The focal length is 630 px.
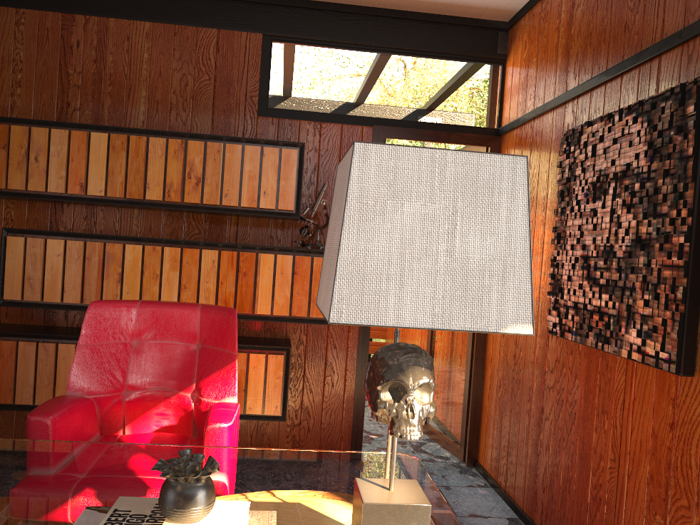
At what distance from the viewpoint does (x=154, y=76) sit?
11.3 feet

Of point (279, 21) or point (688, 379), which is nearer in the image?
point (688, 379)

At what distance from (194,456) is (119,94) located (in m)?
2.77

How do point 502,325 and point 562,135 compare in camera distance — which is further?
point 562,135

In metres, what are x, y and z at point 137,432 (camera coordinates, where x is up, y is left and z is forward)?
(-0.66, 0.82, 2.43)

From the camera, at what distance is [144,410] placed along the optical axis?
241 centimetres

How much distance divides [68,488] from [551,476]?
2.04m

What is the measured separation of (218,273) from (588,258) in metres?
1.77

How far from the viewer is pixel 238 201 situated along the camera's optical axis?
126 inches

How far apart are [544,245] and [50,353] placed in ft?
8.04

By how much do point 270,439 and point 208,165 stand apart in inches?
61.3

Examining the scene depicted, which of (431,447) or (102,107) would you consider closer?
(102,107)

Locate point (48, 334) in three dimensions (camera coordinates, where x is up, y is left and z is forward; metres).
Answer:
(-0.36, 1.50, 3.13)

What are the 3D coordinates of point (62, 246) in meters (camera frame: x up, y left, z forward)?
(0.08, 1.42, 3.11)

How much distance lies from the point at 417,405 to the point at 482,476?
273cm

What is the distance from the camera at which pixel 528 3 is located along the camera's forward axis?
3.32 m

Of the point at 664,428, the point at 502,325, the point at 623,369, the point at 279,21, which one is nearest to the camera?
the point at 502,325

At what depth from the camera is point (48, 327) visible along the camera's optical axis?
336 cm

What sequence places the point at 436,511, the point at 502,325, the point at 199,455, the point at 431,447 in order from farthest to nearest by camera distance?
the point at 431,447 → the point at 436,511 → the point at 199,455 → the point at 502,325

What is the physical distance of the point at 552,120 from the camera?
2.97m

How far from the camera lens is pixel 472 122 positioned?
3.67 metres

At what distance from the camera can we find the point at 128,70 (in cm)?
343

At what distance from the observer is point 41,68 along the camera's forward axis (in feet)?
11.1
